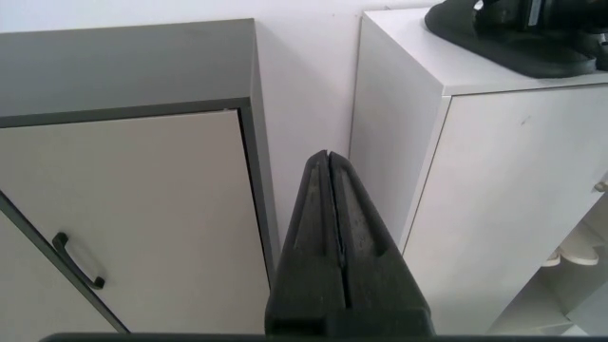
How far away from the viewer does the point at (181,148) sit (cm)?
The distance between the lens and the point at (181,148) is 22.2 cm.

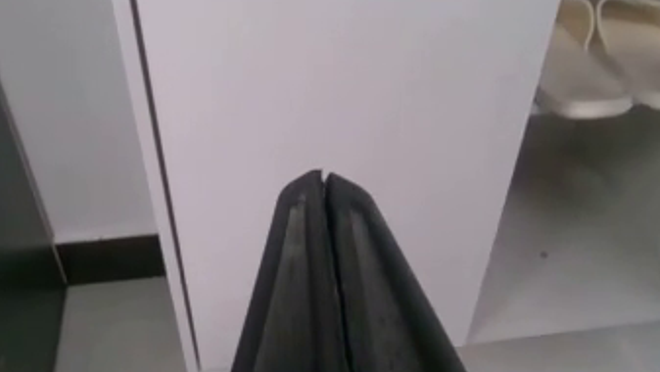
How far away from the viewer does the point at (94,333) sit (cm)?
The distance between the lens and the point at (94,333) is 56.3 cm.

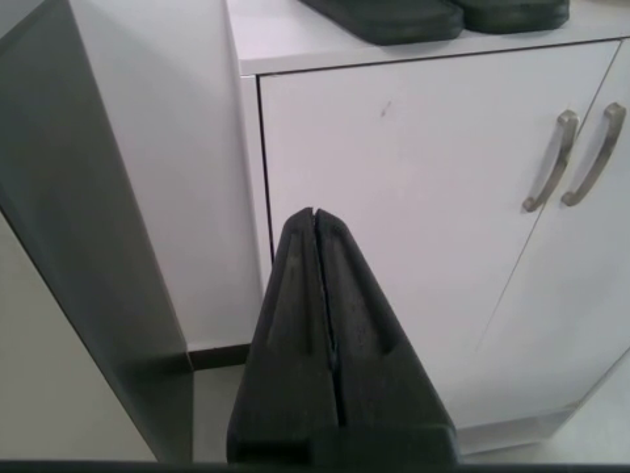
How far away from the viewer does the point at (179,243) sit (cm)?
The distance between the lens and the point at (179,243) is 54.8 cm.

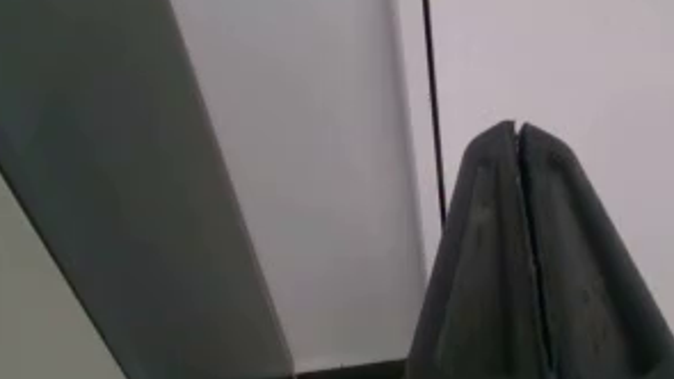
How far away from the viewer does the point at (81,268) sit (cm)?
The distance between the lens and the point at (81,268) is 32.3 cm.

